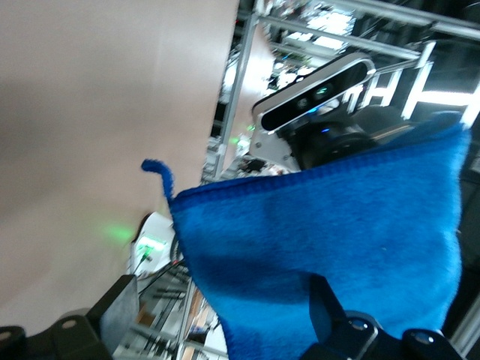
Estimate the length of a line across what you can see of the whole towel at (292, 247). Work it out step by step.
True span ≈ 13.9 cm
Opposite edges: (187, 265), (458, 221)
Span in pixels = sqrt((458 - 187)^2 + (265 - 221)^2) = 275 px
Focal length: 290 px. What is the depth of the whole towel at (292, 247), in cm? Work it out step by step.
Distance from the camera = focal length * true span / span in pixels = 290 * 13.9 / 275 = 14.7 cm
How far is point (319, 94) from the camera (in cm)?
30.1
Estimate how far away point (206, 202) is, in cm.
13.8
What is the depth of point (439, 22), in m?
1.14
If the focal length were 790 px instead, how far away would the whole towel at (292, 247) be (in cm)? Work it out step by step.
Distance from the camera = focal length * true span / span in pixels = 790 * 13.9 / 275 = 39.9 cm
